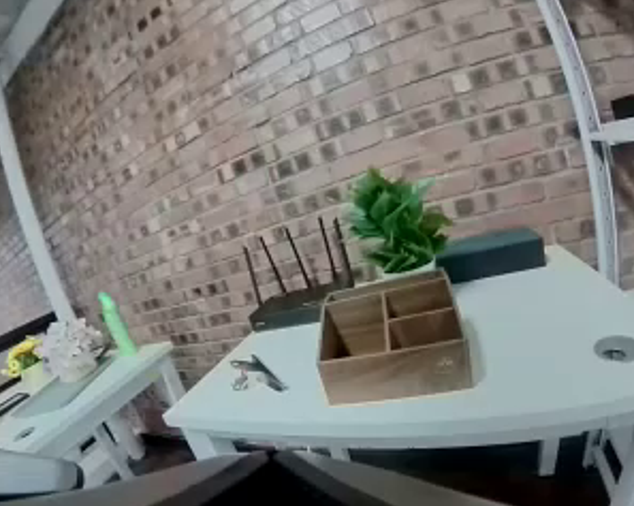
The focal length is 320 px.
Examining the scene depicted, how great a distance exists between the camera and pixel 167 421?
501mm

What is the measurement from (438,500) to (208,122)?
1090mm

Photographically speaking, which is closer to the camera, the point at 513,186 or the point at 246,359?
the point at 246,359

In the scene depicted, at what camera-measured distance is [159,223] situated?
1130 millimetres

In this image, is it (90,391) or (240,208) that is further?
(240,208)

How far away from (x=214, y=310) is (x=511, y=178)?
102.7 centimetres

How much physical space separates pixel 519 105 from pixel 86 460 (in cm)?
239.3

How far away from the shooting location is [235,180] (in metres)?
0.991

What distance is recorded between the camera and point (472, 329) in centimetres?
49.8

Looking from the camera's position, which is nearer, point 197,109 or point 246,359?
point 246,359

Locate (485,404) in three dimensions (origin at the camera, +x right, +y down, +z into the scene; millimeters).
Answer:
(197, 167, 327)

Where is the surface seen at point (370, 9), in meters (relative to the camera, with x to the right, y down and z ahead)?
(0.147, -0.630, 0.754)

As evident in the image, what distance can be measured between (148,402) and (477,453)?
1.558 metres

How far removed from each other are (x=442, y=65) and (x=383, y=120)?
20.2cm

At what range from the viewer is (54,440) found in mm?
515

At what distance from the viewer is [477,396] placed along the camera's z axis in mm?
346

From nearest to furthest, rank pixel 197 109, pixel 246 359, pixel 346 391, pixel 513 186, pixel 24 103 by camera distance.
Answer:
pixel 346 391 < pixel 246 359 < pixel 513 186 < pixel 197 109 < pixel 24 103

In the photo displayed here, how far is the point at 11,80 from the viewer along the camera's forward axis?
1.248 m

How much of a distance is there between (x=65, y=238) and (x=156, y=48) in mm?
1041

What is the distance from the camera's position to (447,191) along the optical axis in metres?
0.810

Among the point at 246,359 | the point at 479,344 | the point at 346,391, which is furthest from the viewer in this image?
the point at 246,359

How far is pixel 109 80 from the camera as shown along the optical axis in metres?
1.044

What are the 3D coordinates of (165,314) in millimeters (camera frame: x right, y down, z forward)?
(-632, 250, 1241)
